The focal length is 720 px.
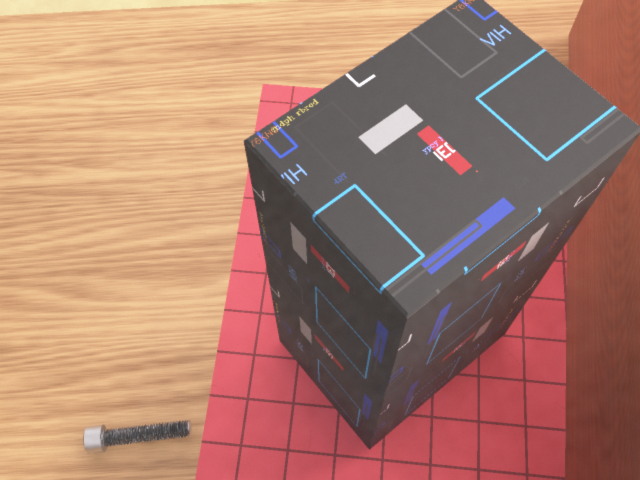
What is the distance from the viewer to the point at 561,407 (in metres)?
0.336

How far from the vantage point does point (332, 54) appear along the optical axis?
0.433m

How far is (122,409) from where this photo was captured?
0.338m

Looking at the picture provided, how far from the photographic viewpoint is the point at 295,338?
312 millimetres

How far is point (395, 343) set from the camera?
195mm

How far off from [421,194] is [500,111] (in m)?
0.036

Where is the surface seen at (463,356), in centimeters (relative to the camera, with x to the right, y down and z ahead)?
(6.1, 5.0, 30.6)

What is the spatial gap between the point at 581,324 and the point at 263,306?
152 mm

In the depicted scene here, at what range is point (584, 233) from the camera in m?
0.345

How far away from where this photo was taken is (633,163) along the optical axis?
0.290 m

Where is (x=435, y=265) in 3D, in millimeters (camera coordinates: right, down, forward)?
(29, 6, 180)

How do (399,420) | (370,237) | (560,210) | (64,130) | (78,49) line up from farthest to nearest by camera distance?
(78,49) → (64,130) → (399,420) → (560,210) → (370,237)

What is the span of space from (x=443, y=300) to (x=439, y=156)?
0.039 meters

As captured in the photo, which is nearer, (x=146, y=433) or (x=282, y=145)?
(x=282, y=145)

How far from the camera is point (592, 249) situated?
329 millimetres

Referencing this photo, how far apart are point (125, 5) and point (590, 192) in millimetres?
1248

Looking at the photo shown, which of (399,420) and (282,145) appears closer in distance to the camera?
(282,145)

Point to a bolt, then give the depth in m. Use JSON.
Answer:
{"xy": [133, 435], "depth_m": 0.323}
